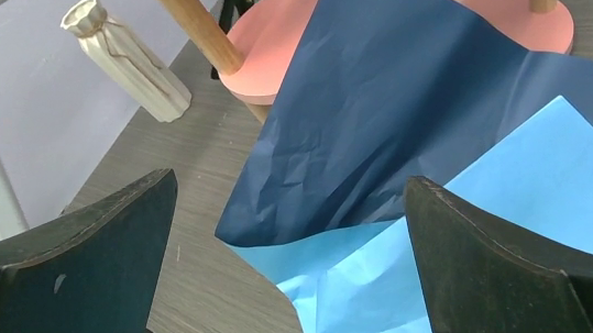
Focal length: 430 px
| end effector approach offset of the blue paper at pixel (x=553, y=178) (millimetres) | 51 |
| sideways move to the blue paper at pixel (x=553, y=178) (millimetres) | right 145 |
